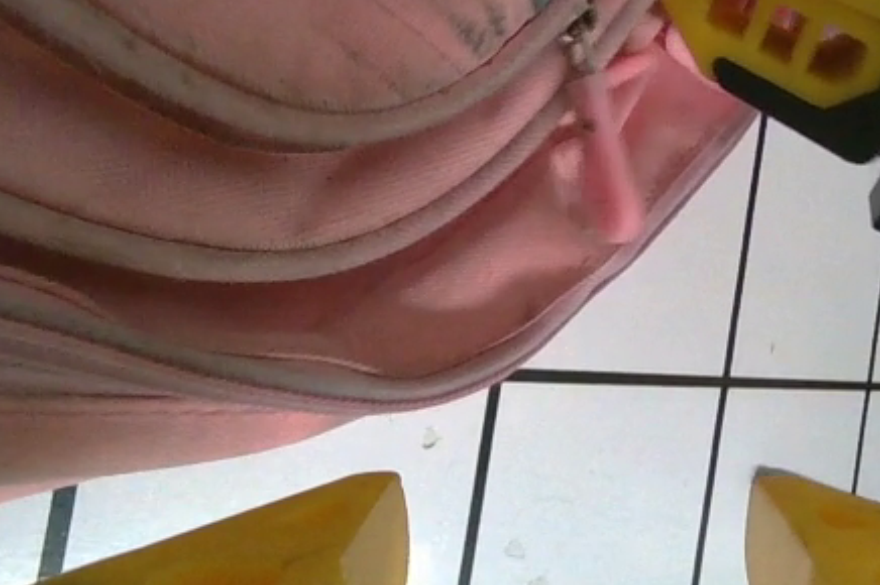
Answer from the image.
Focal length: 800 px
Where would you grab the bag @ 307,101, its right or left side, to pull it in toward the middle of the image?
Right.

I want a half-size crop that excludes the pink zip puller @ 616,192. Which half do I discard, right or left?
Right.

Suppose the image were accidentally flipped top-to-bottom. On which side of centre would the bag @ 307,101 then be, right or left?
Left.

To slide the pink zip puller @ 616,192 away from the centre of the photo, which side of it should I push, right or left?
Left.

